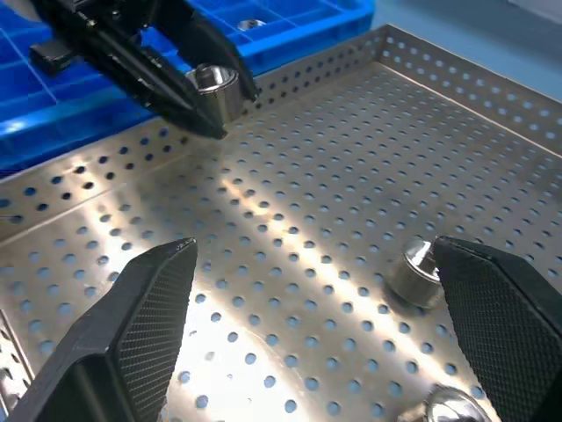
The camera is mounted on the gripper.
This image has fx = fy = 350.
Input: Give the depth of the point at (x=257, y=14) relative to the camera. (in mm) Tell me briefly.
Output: Approximately 404 mm.
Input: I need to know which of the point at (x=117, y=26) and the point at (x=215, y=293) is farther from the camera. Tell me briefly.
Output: It would be the point at (x=215, y=293).
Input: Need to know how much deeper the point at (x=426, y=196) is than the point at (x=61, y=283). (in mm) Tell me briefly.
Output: 68 mm.
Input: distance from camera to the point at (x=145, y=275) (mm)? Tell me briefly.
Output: 73 mm.
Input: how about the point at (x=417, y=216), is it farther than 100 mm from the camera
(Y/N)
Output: Y
